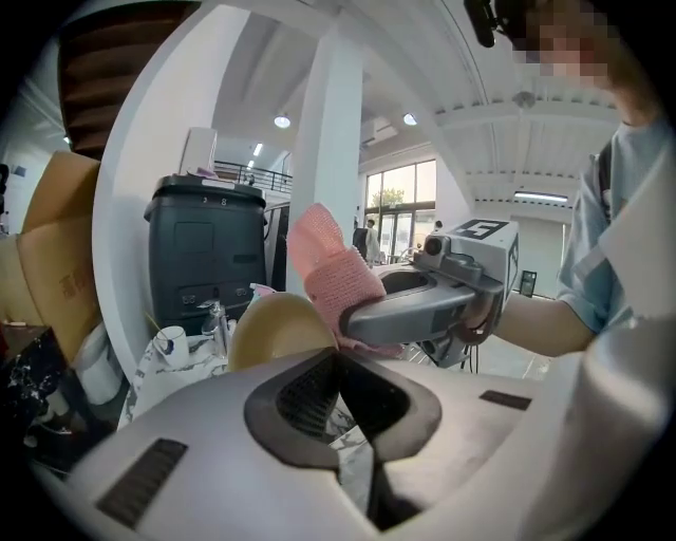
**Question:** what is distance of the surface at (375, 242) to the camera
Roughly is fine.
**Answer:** Its depth is about 151 cm.

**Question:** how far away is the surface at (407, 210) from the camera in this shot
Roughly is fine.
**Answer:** That's 497 cm.

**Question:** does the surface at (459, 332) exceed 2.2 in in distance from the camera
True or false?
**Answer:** True

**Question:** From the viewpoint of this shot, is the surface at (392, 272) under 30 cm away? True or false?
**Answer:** True

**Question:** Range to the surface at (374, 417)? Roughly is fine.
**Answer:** Around 7 cm.

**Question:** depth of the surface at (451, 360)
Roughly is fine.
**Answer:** I'd say 14 cm.

